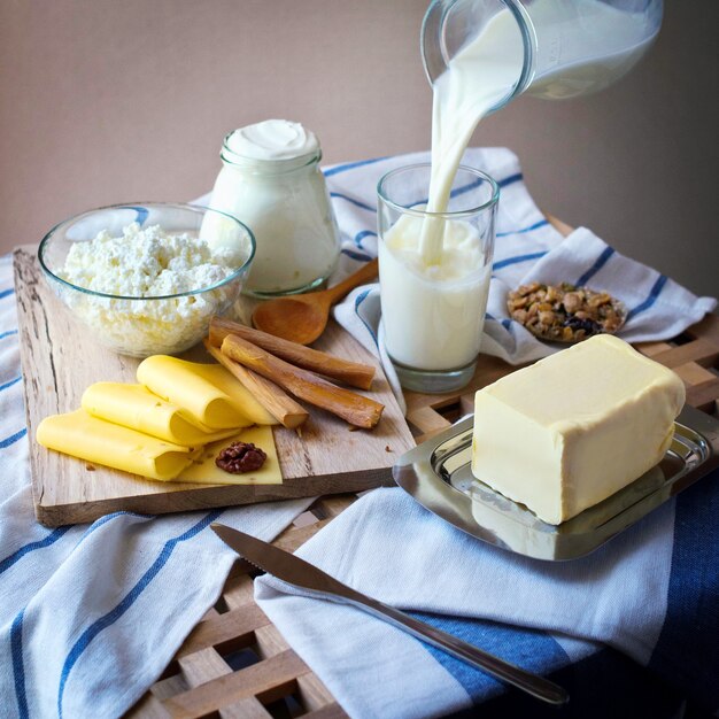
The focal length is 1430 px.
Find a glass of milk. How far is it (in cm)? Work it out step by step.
Position in the image: (434, 273)
Endpoints: (430, 165), (432, 391)
Span in pixels = √((432 − 430)² + (391 − 165)²) = 226 px
Real span ≈ 13.8 cm
Distance = focal length × real span ÷ span in pixels = 1430 × 13.8 ÷ 226 = 87.3 cm
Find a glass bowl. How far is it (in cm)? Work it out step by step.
Position in the image: (116, 269)
Endpoints: (47, 280), (247, 269)
Span in pixels = √((247 − 47)² + (280 − 269)²) = 200 px
Real span ≈ 12.6 cm
Distance = focal length × real span ÷ span in pixels = 1430 × 12.6 ÷ 200 = 90.1 cm
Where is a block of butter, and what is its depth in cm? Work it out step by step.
Position in the image: (573, 426)
Endpoints: (472, 472), (679, 380)
Span in pixels = √((679 − 472)² + (472 − 380)²) = 227 px
Real span ≈ 12.0 cm
Distance = focal length × real span ÷ span in pixels = 1430 × 12.0 ÷ 227 = 75.6 cm
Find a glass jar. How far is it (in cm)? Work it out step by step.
Position in the image: (279, 215)
Endpoints: (249, 128), (307, 288)
Span in pixels = √((307 − 249)² + (288 − 128)²) = 170 px
Real span ≈ 11.6 cm
Distance = focal length × real span ÷ span in pixels = 1430 × 11.6 ÷ 170 = 97.6 cm
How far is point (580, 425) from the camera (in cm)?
72.8
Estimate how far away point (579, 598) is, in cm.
72.7
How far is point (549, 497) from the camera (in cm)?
74.8
